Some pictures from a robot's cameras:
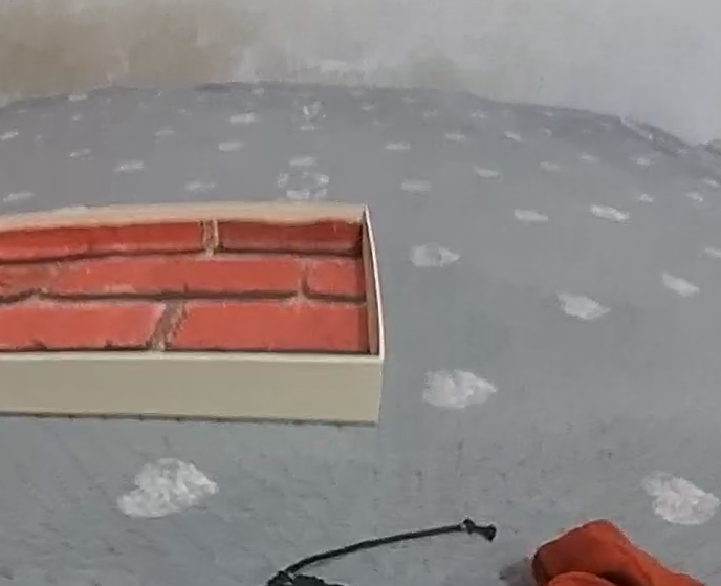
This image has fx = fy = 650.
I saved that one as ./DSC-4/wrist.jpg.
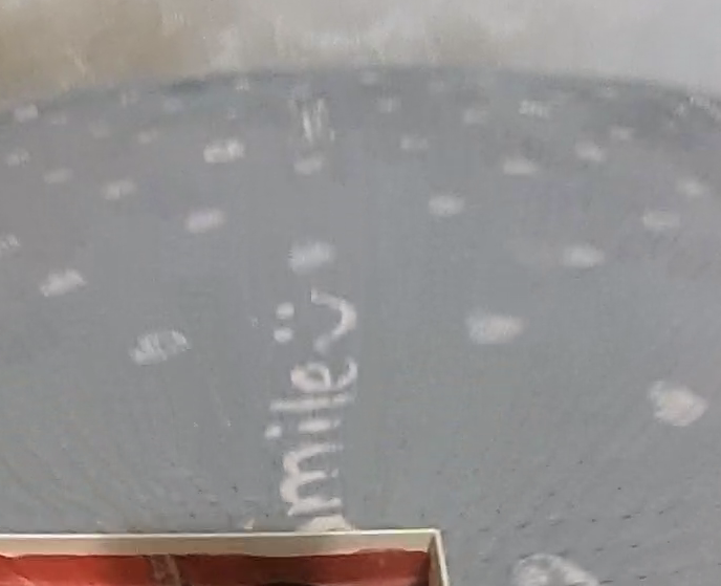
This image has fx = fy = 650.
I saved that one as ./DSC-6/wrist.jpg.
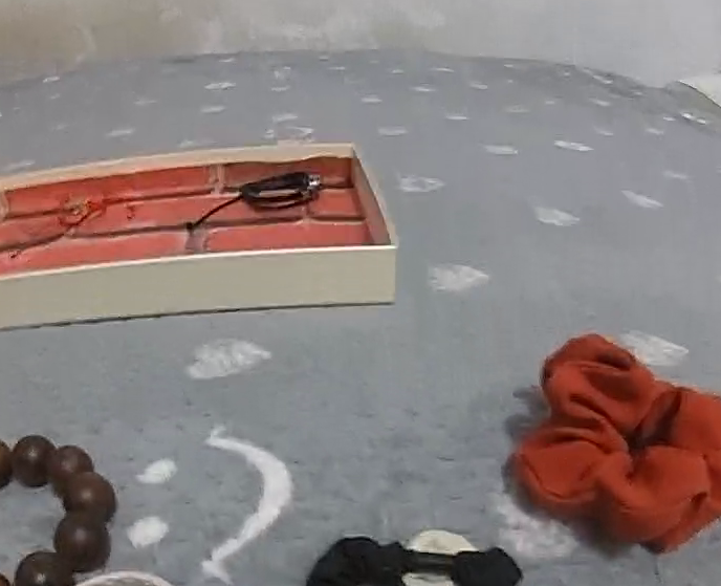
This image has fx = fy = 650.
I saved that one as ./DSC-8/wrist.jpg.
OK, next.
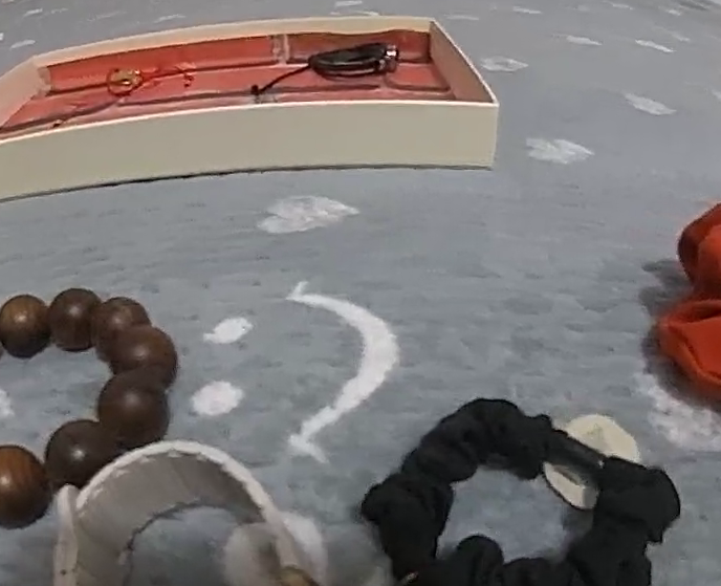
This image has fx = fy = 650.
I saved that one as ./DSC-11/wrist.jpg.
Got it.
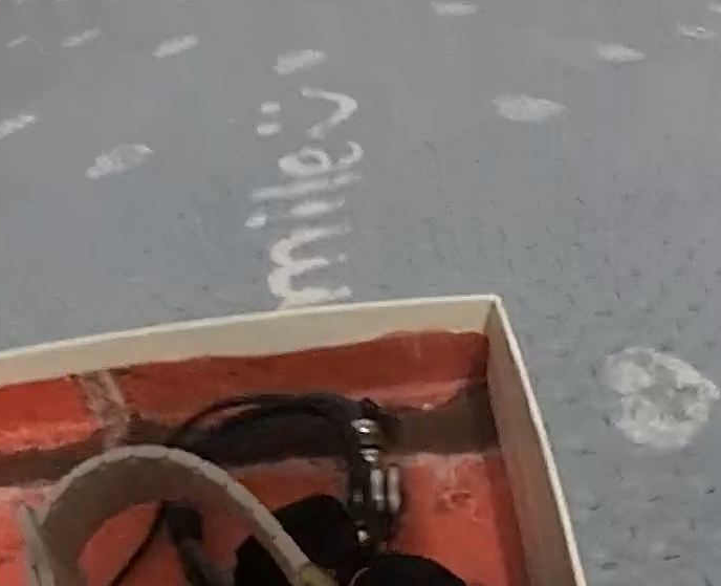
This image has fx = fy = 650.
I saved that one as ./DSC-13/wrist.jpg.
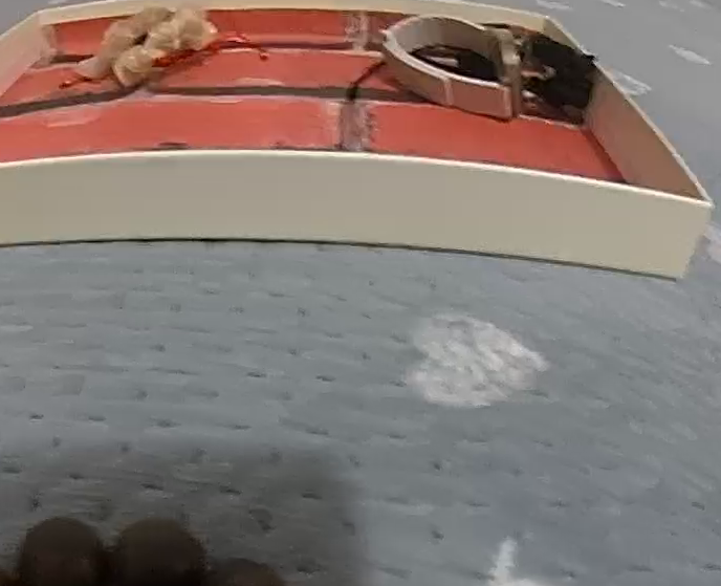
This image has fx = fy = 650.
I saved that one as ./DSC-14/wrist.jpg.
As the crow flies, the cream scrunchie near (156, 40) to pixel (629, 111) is 9.2 inches.
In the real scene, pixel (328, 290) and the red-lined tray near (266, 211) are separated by 1.4 inches, point to point.
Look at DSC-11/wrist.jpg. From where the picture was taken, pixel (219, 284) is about 8.7 inches away.
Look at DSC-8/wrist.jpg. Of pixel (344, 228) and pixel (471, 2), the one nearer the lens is pixel (344, 228).
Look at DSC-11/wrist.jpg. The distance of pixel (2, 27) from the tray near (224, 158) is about 34.6 inches.
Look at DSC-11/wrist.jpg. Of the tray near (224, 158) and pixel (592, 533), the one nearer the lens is pixel (592, 533).
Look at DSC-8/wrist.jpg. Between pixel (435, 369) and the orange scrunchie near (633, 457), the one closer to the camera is the orange scrunchie near (633, 457).
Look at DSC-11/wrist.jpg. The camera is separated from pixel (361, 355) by 7.3 inches.
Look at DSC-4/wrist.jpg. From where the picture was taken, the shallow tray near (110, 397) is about 11.1 inches away.
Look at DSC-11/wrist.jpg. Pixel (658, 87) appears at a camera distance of 19.2 inches.
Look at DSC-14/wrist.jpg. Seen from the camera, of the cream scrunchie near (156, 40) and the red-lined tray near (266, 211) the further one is the cream scrunchie.
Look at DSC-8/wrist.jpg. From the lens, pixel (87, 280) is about 12.9 inches away.
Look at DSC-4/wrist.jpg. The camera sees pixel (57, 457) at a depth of 10.1 inches.
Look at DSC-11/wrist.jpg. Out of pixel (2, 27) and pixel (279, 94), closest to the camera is pixel (279, 94).
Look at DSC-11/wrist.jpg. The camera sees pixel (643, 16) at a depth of 33.5 inches.
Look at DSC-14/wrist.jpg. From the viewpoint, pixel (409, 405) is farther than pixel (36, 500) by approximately 1.1 inches.
